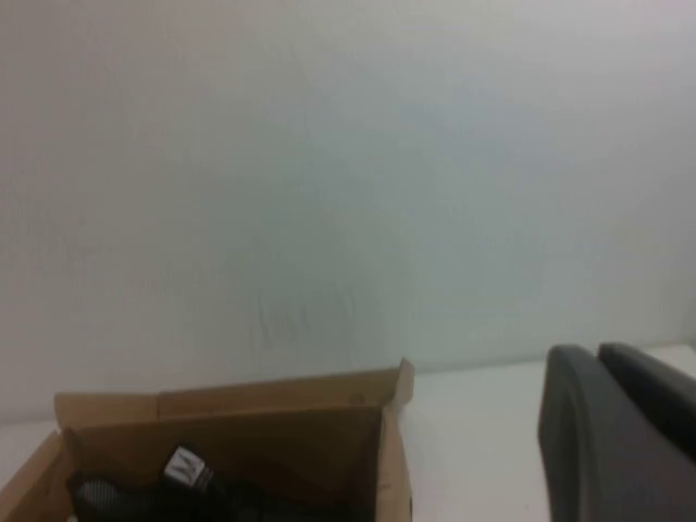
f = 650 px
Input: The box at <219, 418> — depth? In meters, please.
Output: 0.597 m.
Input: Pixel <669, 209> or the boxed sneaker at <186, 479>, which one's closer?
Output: The boxed sneaker at <186, 479>.
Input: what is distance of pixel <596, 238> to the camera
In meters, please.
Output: 0.764 m.
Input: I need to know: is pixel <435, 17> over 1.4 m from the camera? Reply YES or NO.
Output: NO.
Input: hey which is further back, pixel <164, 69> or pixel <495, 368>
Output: Pixel <495, 368>.
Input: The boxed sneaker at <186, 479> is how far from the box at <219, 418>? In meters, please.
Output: 0.071 m.
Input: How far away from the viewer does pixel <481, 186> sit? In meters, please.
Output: 0.738 m.
